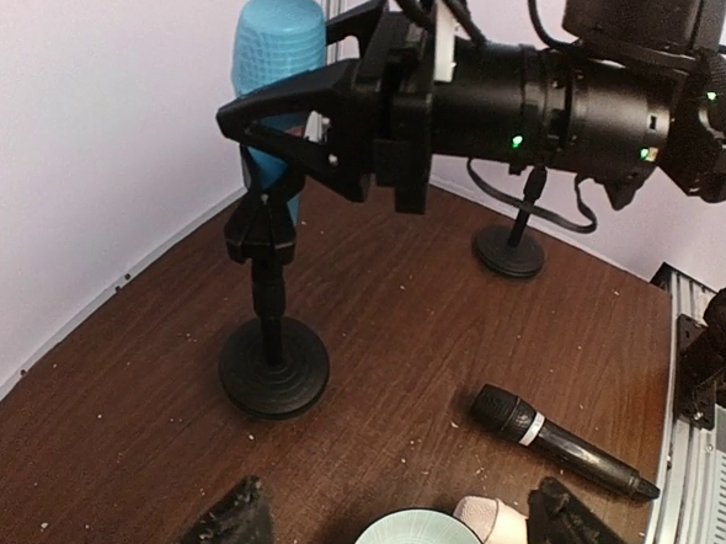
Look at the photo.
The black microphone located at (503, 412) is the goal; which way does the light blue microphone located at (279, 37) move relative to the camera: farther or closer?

Farther.

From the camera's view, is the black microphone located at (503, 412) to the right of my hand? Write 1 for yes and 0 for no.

1

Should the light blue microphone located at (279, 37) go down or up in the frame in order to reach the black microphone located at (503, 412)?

Down.

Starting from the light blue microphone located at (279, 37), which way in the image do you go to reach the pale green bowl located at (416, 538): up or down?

Down.

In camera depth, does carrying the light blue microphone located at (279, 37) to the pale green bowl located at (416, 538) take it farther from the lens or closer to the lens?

Farther.

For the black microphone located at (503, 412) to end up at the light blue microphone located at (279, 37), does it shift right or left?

Left.

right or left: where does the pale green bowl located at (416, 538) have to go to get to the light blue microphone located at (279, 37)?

Left.

